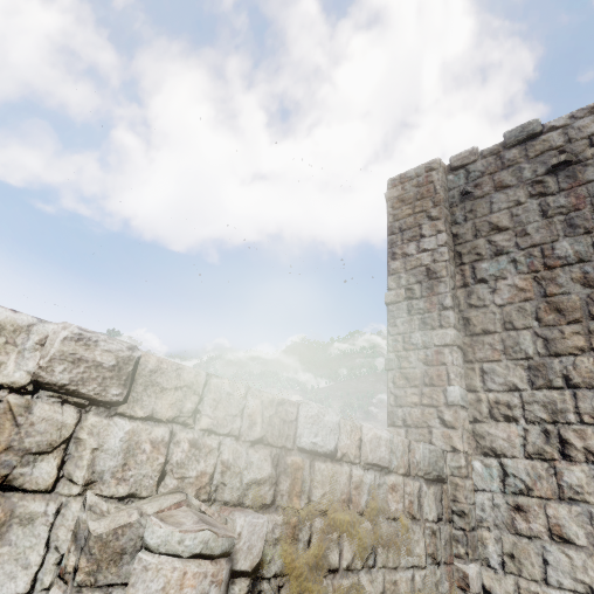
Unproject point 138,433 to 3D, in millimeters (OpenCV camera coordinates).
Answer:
(-1098, 928, 2639)

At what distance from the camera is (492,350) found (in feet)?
21.2

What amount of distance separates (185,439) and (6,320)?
1.45m

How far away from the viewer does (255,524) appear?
2878mm

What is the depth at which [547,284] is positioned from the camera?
20.4 feet

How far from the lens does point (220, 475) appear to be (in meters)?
3.06

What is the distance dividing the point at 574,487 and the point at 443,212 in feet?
16.2

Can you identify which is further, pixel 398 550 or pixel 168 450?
pixel 398 550

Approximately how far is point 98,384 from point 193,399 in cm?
75

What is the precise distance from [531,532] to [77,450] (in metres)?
5.84

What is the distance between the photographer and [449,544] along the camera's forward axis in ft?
18.3

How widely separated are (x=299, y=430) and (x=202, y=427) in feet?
3.65

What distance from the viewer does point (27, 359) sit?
222cm

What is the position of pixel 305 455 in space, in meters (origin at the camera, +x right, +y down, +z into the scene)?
(0.08, 1.53, 3.80)

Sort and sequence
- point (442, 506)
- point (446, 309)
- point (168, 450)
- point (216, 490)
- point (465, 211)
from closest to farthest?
point (168, 450)
point (216, 490)
point (442, 506)
point (446, 309)
point (465, 211)

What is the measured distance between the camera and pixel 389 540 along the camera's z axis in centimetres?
456

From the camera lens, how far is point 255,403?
136 inches

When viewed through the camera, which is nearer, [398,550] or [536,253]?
[398,550]

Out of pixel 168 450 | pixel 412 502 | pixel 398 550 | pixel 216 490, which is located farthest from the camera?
pixel 412 502

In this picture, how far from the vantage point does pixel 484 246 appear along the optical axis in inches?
282

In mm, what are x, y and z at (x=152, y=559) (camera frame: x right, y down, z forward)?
(-839, 1504, 2274)

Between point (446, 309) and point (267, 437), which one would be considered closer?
point (267, 437)

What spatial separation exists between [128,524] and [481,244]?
23.3 ft
